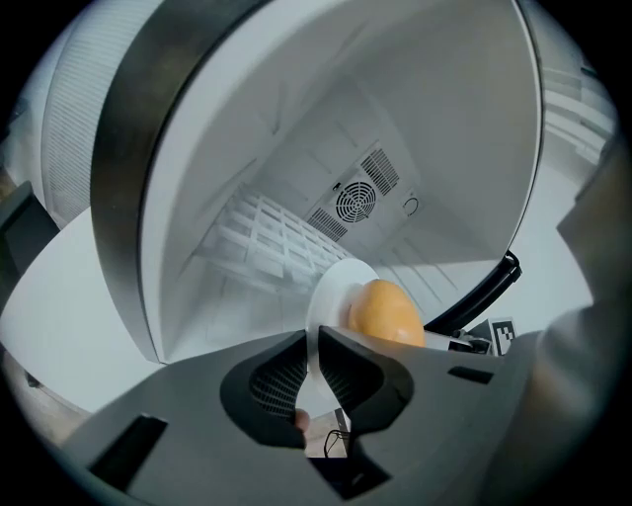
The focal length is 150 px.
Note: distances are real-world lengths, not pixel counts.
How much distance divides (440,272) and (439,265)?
0.015m

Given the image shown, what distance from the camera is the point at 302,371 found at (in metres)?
0.096

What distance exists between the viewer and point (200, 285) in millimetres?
202

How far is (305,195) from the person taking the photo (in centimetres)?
24.3

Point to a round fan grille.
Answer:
(354, 203)

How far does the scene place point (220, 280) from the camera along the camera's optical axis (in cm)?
24.1

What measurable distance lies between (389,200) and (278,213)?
8.97 inches

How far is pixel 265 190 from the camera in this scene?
0.221m

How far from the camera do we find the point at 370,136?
0.639 ft

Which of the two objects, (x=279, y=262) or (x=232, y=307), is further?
(x=232, y=307)

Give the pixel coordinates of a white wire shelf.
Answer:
(264, 229)

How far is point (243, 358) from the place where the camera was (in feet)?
0.200

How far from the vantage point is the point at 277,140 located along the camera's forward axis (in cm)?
17.2

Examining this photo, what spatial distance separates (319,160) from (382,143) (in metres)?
0.114

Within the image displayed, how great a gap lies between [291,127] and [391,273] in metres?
0.350

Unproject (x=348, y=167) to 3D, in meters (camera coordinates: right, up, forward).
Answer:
(0.054, 0.142, 0.224)

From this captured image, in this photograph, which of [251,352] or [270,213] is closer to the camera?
[251,352]

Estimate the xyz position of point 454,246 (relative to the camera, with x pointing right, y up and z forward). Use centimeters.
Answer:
(28.9, 1.4, 24.4)

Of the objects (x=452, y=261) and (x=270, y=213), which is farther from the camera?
(x=452, y=261)
